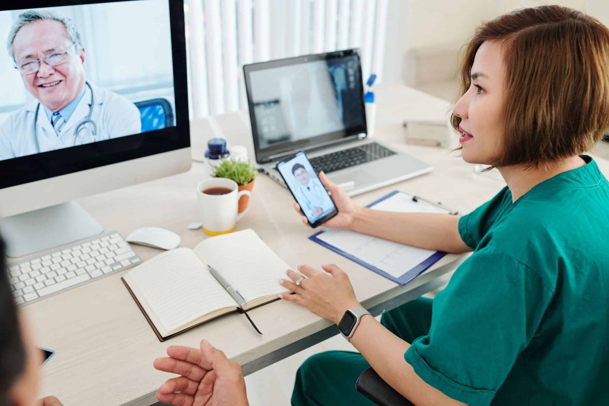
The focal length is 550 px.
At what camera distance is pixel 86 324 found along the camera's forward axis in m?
0.95

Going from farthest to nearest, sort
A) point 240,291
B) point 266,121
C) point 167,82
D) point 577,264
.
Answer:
point 266,121 → point 167,82 → point 240,291 → point 577,264

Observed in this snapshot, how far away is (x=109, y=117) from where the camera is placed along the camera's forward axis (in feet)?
3.77

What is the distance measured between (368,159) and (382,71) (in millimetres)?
2167

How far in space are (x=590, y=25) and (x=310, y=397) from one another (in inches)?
34.5

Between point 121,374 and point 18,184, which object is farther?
point 18,184

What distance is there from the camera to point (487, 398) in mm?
792

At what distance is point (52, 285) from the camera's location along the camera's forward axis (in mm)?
1033

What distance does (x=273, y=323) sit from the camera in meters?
0.96

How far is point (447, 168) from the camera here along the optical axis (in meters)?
1.58

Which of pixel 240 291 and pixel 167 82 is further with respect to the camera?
pixel 167 82

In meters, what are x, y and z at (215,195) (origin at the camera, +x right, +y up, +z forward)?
(-0.19, 0.02, 1.19)

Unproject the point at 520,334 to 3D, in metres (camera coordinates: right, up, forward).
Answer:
(0.31, -0.19, 0.78)

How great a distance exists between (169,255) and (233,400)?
35 centimetres

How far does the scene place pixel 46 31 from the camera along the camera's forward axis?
1034mm

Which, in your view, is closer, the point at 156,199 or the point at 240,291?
the point at 240,291

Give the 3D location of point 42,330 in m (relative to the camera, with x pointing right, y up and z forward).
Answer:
(-0.45, -0.22, 0.93)

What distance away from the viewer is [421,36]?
11.4 ft

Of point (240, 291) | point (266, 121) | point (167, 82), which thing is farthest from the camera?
point (266, 121)

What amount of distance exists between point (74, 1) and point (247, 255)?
59cm

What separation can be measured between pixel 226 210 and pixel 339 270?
0.97ft

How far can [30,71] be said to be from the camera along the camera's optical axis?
1.03m

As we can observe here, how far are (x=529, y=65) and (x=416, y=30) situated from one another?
9.11ft
